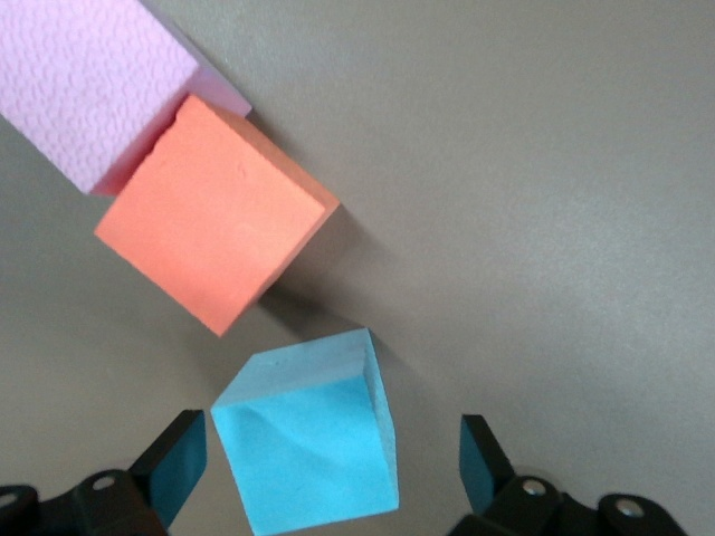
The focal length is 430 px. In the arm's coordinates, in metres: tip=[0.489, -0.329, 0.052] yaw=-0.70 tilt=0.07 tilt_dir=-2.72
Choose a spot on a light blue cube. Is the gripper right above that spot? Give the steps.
Light blue cube: pixel (307, 441)
Going straight down, the gripper lands at: (334, 435)
Gap right in the image ~ -0.011 m
Gap up in the image ~ -0.003 m
Image right, in the arm's axes = (cos(yaw), sin(yaw)) = (cos(-0.70), sin(-0.70)) = (0.765, -0.644)
Image up, in the arm's axes = (-sin(yaw), cos(yaw)) = (0.644, 0.765)
Move = gap right * image right + gap up * image up = -0.011 * (0.765, -0.644) + (-0.003) * (0.644, 0.765) = (-0.010, 0.005) m
New position = tip + move = (0.489, -0.329) + (-0.010, 0.005) = (0.479, -0.324) m
Length of the move = sqrt((-0.010)**2 + 0.005**2) = 0.011 m
Lined up (within 0.02 m)? 0.011 < 0.02, so yes
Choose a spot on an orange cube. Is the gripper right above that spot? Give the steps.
Orange cube: pixel (216, 211)
Going straight down, the gripper lands at: (334, 435)
Gap right in the image ~ -0.038 m
Gap up in the image ~ 0.086 m
Image right, in the arm's axes = (cos(yaw), sin(yaw)) = (cos(-0.70), sin(-0.70)) = (0.765, -0.644)
Image up, in the arm's axes = (-sin(yaw), cos(yaw)) = (0.644, 0.765)
Move = gap right * image right + gap up * image up = -0.038 * (0.765, -0.644) + 0.086 * (0.644, 0.765) = (0.026, 0.090) m
New position = tip + move = (0.489, -0.329) + (0.026, 0.090) = (0.515, -0.239) m
Length of the move = sqrt(0.026**2 + 0.090**2) = 0.094 m
Lined up (within 0.02 m)? 0.094 >= 0.02, so no
